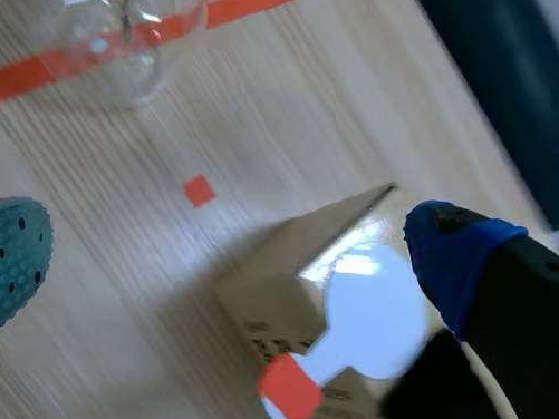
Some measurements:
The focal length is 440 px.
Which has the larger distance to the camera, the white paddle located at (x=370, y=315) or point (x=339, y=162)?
The more distant is point (x=339, y=162).

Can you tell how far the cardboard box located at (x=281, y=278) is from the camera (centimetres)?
It's about 22.6 centimetres away.

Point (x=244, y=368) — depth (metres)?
Roughly 0.291 metres.

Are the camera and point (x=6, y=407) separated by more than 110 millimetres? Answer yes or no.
Yes

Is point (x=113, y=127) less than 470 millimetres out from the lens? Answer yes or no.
Yes

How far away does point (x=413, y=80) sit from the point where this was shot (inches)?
Estimated at 17.8 inches.

